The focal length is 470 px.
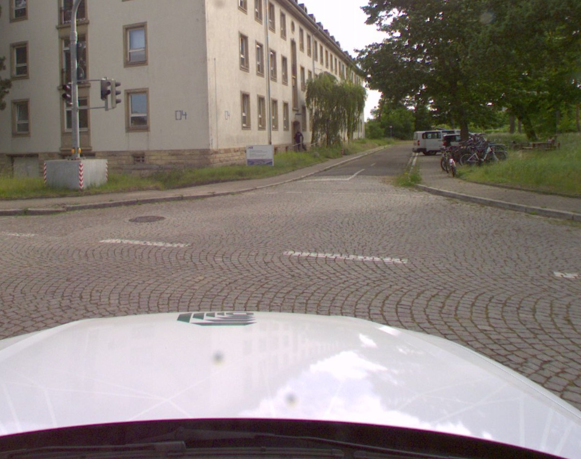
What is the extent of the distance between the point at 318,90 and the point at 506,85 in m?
13.8

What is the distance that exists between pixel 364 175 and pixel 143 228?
1248 cm

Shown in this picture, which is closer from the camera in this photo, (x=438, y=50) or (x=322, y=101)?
(x=438, y=50)

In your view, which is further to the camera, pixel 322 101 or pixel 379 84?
pixel 322 101

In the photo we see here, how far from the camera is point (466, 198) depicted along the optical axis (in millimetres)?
12277

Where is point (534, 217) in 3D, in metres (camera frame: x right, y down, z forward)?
(4.45, -0.31, 9.81)

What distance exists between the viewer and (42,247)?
22.4 ft

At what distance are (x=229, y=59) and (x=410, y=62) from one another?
12706mm

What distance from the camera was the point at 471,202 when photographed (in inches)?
469

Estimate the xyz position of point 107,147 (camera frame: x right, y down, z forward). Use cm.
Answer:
(-998, -423, 2398)

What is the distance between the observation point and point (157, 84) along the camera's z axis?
22.6m

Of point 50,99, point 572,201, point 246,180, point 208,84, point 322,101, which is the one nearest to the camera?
point 572,201

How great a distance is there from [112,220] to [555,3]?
11590mm

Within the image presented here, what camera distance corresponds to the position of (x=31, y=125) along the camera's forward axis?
25.1 metres

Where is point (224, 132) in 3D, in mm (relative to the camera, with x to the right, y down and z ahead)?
(-3522, -4969, 24044)

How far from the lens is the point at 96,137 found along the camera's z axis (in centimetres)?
2407

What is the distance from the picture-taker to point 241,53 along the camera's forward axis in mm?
27109

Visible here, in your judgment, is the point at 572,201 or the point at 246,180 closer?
the point at 572,201

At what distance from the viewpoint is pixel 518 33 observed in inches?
460

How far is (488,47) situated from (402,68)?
16.6 meters

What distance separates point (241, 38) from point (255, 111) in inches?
178

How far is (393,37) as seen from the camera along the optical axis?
1230 inches

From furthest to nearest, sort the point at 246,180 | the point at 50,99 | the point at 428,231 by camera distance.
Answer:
the point at 50,99 → the point at 246,180 → the point at 428,231
